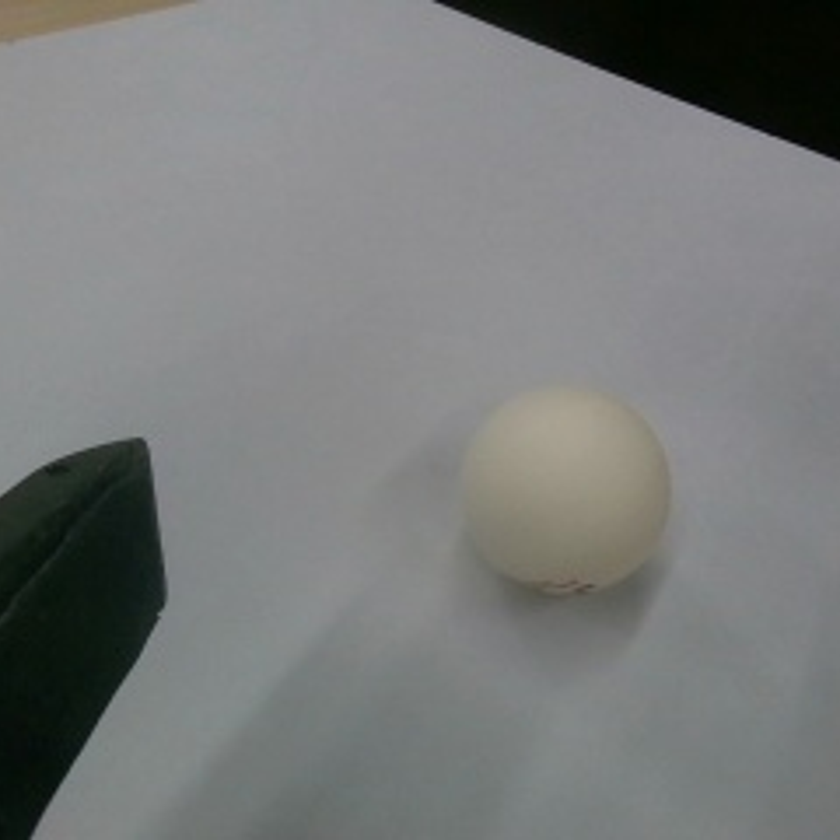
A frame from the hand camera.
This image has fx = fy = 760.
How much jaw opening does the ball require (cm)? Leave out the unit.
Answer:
3.9
